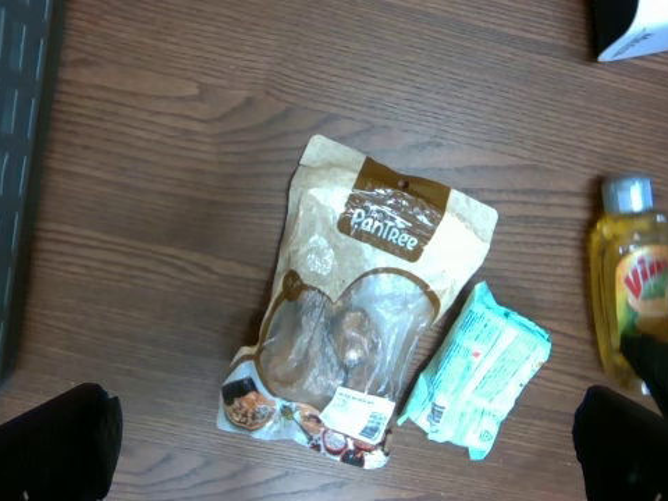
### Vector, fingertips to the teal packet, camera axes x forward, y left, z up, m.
(0.243, -0.118, -0.047)

